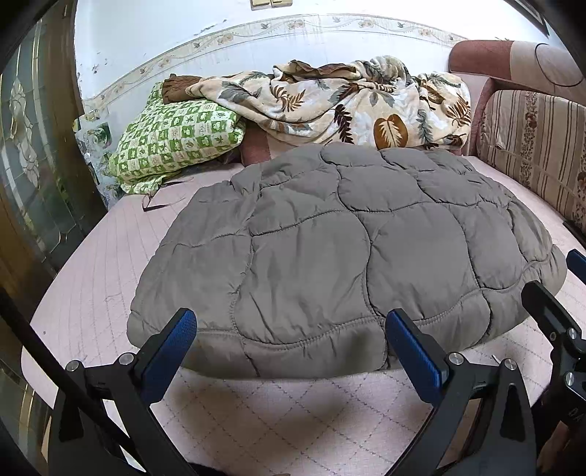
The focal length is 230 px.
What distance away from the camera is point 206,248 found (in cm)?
21.1

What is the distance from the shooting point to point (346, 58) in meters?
0.691

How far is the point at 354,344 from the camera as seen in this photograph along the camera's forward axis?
138mm

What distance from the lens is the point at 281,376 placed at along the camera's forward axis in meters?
0.153

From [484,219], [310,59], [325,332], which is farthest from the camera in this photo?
[310,59]

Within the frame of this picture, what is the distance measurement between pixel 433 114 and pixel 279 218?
75.2 cm

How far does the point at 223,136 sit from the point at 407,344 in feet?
2.060

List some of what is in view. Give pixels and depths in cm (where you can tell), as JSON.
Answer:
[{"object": "pink bed", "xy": [92, 256]}, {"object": "folded grey quilted coat", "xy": [330, 249], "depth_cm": 17.1}]

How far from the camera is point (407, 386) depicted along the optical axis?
151 mm

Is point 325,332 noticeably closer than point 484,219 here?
Yes

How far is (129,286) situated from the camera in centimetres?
29.8

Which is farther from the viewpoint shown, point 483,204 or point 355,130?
point 355,130

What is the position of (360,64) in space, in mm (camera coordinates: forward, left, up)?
(618, -255, 674)

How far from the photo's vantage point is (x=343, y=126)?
60.0 centimetres

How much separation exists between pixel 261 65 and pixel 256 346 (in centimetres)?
100.1

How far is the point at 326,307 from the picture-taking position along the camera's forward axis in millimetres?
145

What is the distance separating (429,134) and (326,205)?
0.607 metres

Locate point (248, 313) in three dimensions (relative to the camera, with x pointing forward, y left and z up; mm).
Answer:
(156, 31, -50)
